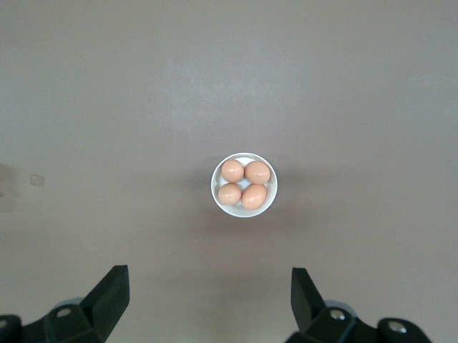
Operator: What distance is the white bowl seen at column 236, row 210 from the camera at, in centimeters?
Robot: About 51 centimeters.
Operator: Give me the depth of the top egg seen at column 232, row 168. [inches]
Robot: About 19 inches.
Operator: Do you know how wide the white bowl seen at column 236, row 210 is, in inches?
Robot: About 5 inches.
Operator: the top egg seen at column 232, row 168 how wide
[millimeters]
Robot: About 40 millimeters.
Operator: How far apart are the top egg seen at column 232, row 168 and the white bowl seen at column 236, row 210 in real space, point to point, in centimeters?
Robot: About 8 centimeters.
